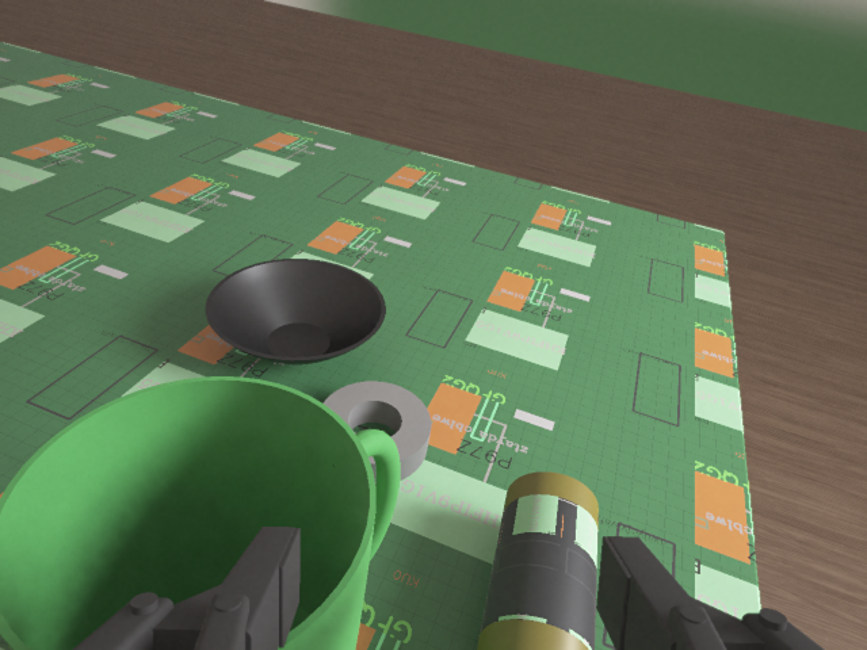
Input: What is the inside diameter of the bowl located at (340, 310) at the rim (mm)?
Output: 114 millimetres
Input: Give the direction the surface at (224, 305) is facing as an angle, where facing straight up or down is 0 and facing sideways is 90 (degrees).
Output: 47 degrees
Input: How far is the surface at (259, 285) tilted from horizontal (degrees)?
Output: 45 degrees
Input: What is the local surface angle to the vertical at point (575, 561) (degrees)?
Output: 67 degrees
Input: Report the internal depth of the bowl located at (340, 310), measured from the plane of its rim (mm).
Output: 33 millimetres
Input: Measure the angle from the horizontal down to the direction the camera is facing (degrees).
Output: 36 degrees
